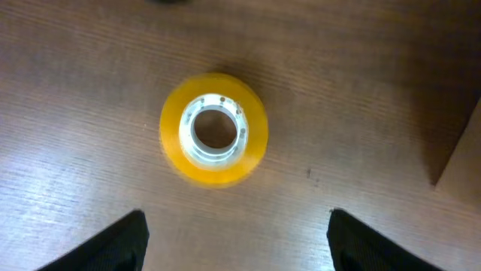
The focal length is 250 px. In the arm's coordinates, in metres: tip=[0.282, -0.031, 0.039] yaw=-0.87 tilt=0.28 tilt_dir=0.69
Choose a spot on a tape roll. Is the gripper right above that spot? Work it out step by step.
Tape roll: at (213, 166)
Spot straight below the gripper: (239, 176)
Gap right in the picture ≈ -0.013 m
Gap up in the picture ≈ 0.012 m
Picture right, in the arm's axes = (cos(yaw), sin(yaw)) = (cos(-0.87), sin(-0.87)) = (0.645, -0.764)
Picture up, in the arm's axes = (-sin(yaw), cos(yaw)) = (0.764, 0.645)
Move = gap right × picture right + gap up × picture up = -0.013 × (0.645, -0.764) + 0.012 × (0.764, 0.645) = (0.001, 0.018) m
New position = tip + move = (0.282, -0.031) + (0.001, 0.018) = (0.283, -0.013) m
Distance to move = √(0.001² + 0.018²) = 0.018 m
Lined up (within 0.02 m)? 0.018 < 0.02, so yes
